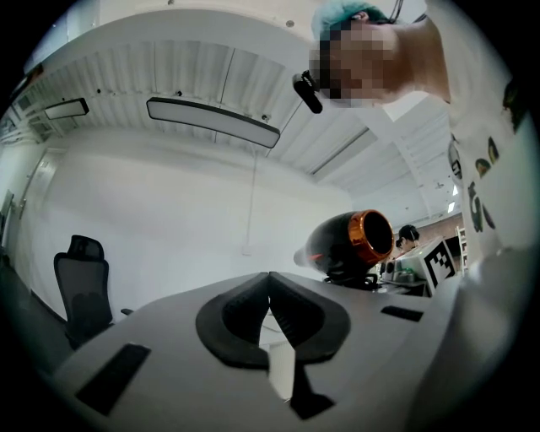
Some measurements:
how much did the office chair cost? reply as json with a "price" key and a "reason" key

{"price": null, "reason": "can't tell the price from a photo"}

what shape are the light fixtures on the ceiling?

long rectangles

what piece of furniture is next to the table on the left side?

a black office chair

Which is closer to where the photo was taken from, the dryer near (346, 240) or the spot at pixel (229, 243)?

Going with the dryer near (346, 240).

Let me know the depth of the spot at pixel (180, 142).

I'd say 1.276 meters.

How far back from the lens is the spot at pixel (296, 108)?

I'd estimate 1.055 meters.

